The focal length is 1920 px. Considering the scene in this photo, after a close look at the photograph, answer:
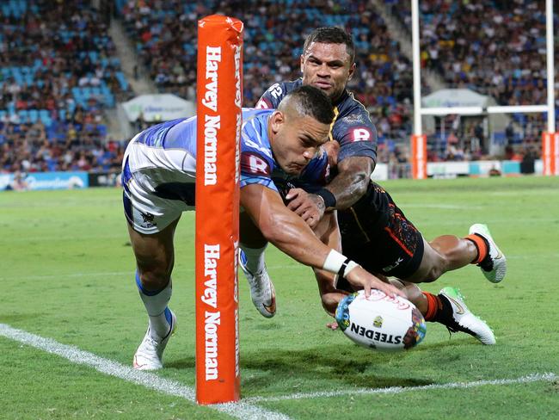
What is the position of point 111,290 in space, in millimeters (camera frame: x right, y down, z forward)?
(-1604, 767, 18297)

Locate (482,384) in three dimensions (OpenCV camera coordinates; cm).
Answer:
(102, 88, 969)

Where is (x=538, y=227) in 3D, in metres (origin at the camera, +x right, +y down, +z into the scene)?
(3.96, 0.27, 29.25)

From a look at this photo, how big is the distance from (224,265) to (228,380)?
545 millimetres

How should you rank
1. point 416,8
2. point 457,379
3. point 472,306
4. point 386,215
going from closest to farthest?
point 457,379 < point 386,215 < point 472,306 < point 416,8

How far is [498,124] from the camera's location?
69.9 metres

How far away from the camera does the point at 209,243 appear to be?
879cm

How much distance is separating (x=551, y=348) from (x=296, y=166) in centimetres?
270

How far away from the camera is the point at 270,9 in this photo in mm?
77562

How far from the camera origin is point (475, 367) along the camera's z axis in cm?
1069

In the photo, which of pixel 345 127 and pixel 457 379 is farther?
pixel 345 127

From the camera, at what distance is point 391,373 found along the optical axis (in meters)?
10.5

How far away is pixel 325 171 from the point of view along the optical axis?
1124 cm

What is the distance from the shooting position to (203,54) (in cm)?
868

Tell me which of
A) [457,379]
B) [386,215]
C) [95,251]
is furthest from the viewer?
[95,251]

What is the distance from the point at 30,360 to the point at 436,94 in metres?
56.7

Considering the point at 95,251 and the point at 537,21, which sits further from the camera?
the point at 537,21

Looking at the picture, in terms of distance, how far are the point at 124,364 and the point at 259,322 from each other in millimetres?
3293

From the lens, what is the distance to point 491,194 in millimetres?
44406

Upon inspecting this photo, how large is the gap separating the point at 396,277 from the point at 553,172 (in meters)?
51.7

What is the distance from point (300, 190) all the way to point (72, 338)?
356 cm

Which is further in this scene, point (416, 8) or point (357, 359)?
point (416, 8)

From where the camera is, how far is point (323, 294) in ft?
35.3
